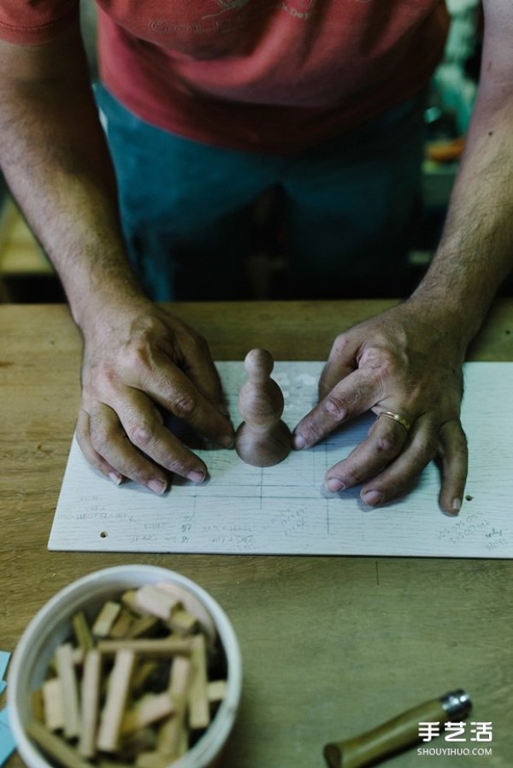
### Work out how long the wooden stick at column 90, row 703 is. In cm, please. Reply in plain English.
My estimate is 7.1 centimeters.

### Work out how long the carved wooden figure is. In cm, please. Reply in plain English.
My estimate is 10.6 centimeters.

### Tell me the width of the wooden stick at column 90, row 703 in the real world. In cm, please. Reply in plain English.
Probably around 1.2 centimeters.

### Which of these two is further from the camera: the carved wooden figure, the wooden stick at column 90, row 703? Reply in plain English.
The carved wooden figure is the farther one.

